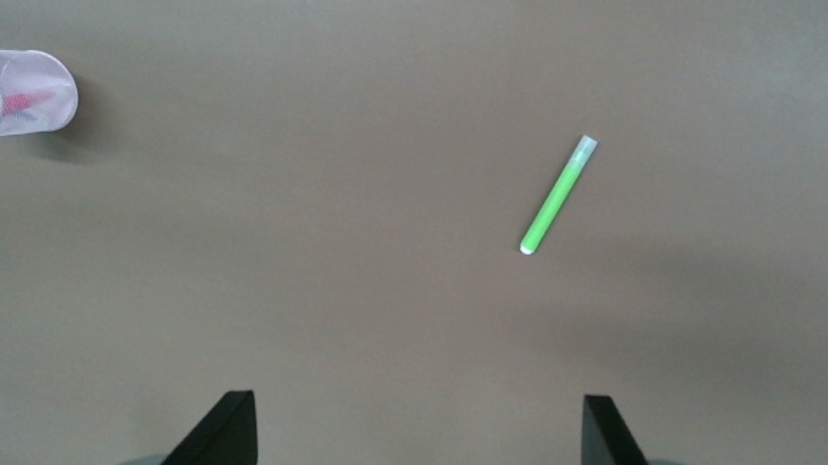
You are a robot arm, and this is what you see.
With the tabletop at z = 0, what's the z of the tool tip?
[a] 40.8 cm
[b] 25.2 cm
a
